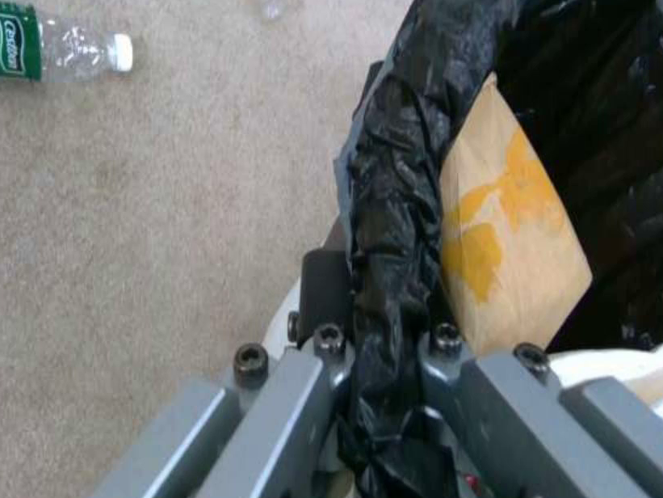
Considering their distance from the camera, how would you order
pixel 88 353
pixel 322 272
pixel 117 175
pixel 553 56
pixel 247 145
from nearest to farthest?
pixel 322 272 < pixel 553 56 < pixel 88 353 < pixel 117 175 < pixel 247 145

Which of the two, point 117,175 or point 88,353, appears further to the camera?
point 117,175

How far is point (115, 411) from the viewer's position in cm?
36.2

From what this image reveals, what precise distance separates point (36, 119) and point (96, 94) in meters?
0.066

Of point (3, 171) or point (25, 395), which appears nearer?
point (25, 395)

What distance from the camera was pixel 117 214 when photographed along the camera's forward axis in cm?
42.1

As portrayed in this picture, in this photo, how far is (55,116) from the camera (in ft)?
1.389

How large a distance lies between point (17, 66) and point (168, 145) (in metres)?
0.154

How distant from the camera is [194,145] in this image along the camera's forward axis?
0.494m

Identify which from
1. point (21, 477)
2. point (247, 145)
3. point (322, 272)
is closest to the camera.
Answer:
point (322, 272)

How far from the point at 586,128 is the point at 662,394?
97 mm

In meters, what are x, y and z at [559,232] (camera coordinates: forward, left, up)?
(0.146, -0.085, 0.005)

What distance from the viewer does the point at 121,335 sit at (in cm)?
38.5

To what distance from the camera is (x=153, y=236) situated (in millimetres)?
433

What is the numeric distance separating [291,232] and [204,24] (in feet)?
0.877

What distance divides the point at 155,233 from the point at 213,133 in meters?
0.134

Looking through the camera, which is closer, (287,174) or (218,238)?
(218,238)

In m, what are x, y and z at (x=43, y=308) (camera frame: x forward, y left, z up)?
(0.361, 0.270, -0.042)

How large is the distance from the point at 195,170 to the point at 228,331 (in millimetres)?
158

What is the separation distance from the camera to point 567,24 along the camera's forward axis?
14.9cm

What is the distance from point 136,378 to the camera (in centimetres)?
37.9

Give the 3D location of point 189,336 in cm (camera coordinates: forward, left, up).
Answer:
(41.6, 15.1, -7.0)

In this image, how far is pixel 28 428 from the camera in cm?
32.8
